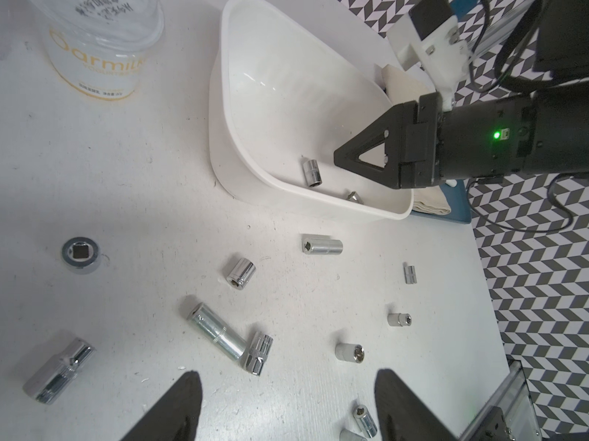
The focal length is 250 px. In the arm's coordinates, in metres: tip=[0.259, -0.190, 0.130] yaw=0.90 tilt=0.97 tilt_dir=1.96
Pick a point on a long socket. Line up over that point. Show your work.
Long socket: at (218, 333)
Where the gripper would land: (181, 348)
Error right in the picture ~ 0.021 m
Error up in the picture ~ 0.010 m
Picture right, in the arm's axes = (cos(yaw), sin(yaw)) = (cos(0.90), sin(0.90)) = (0.622, 0.783)
Picture up, in the arm's axes = (-sin(yaw), cos(yaw)) = (-0.783, 0.622)
Move = error right * picture right + error up * picture up = 0.021 * (0.622, 0.783) + 0.010 * (-0.783, 0.622) = (0.005, 0.023) m
Goal = tip + move = (0.259, -0.190) + (0.005, 0.023) = (0.264, -0.167) m
Distance to move = sqrt(0.005**2 + 0.023**2) = 0.024 m
Lined up before moving (within 0.02 m)? 0.024 >= 0.02, so no
